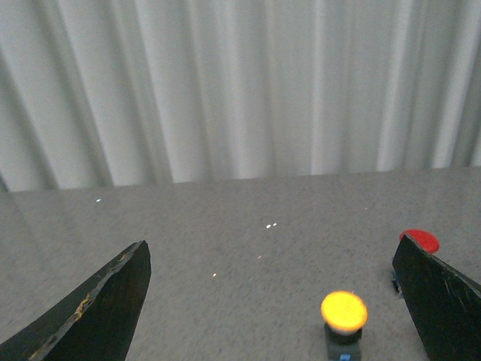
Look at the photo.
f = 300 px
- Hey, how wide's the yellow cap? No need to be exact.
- About 4 centimetres across.
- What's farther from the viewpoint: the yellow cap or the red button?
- The farther one is the red button.
